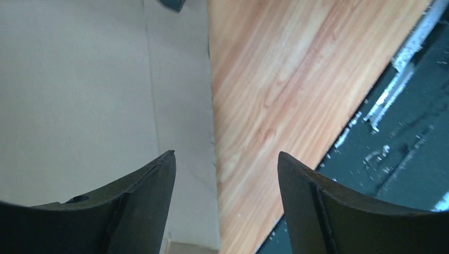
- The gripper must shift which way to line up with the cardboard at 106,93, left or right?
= left
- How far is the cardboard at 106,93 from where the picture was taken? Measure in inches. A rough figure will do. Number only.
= 9
